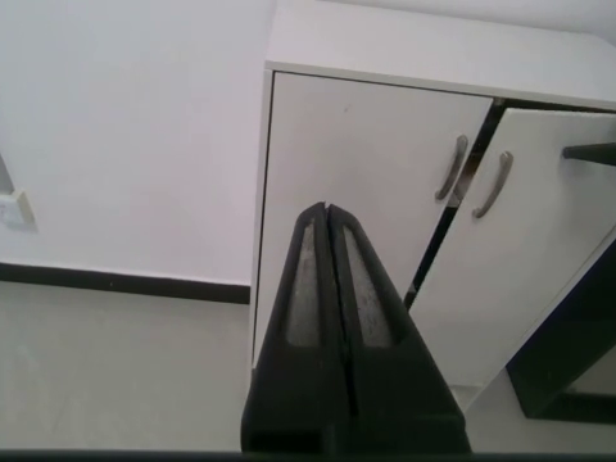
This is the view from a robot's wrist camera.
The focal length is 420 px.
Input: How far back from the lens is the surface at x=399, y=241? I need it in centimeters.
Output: about 57.5 centimeters
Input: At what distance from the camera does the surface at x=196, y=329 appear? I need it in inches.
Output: about 39.7 inches
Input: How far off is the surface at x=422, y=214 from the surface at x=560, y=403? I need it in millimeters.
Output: about 674 millimeters
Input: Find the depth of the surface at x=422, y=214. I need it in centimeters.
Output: about 54.3 centimeters
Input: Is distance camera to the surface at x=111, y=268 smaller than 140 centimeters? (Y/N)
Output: Y
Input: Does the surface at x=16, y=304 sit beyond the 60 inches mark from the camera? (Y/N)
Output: N
